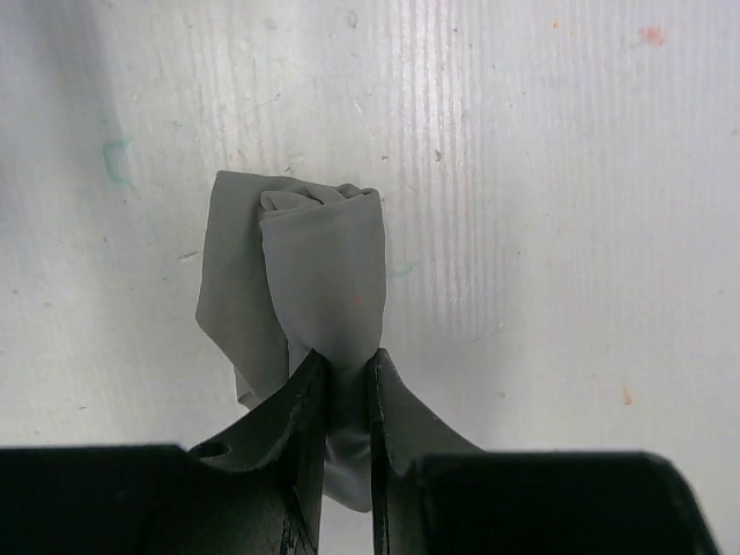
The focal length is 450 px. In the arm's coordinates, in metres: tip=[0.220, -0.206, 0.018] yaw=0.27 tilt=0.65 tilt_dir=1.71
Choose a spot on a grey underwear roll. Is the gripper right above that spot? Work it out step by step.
Grey underwear roll: pixel (313, 272)
Going straight down, the gripper lands at: (352, 355)
Offset right in the image ≈ -0.011 m
Offset up in the image ≈ 0.030 m
Image right, in the arm's axes = (cos(yaw), sin(yaw)) = (cos(0.27), sin(0.27)) = (0.964, 0.267)
Image up, in the arm's axes = (-sin(yaw), cos(yaw)) = (-0.267, 0.964)
Move = offset right × image right + offset up × image up = -0.011 × (0.964, 0.267) + 0.030 × (-0.267, 0.964) = (-0.019, 0.026) m
Target = tip + move = (0.220, -0.206) + (-0.019, 0.026) = (0.201, -0.180) m
Length of the move = √((-0.019)² + 0.026²) = 0.032 m
Lined up (within 0.02 m)? 0.032 ≥ 0.02, so no
